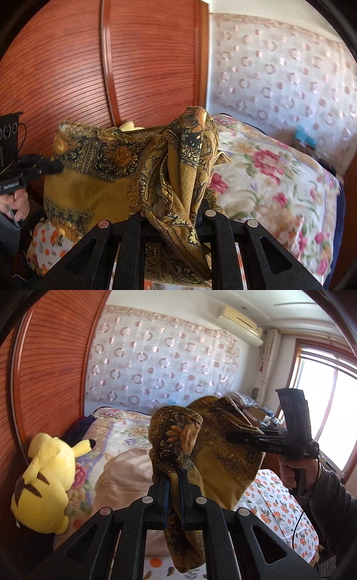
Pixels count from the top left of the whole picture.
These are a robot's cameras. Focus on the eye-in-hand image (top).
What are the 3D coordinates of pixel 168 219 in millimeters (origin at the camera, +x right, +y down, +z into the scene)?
(-5, 39, 73)

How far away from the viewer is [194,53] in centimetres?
80.6

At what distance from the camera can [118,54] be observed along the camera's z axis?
49.4cm

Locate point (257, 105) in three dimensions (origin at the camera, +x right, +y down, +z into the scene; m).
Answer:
(1.021, -0.598, 1.488)

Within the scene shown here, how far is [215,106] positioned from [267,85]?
88.7 cm

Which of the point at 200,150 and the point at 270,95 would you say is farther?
the point at 270,95

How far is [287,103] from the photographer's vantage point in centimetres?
116.8

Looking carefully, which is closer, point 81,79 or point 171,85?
point 81,79

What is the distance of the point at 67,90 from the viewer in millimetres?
425

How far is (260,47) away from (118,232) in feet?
6.292

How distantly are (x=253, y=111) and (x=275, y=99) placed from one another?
35.8cm

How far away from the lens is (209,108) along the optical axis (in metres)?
2.068

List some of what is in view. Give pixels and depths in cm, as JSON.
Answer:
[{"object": "reddish slatted wooden wall", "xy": [89, 67], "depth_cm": 45.2}]

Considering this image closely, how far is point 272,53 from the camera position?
99.8cm

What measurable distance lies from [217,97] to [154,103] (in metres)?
1.399

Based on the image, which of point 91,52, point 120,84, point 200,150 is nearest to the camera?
point 200,150

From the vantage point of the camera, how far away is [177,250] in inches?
2.46

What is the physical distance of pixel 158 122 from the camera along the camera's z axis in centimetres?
89.0
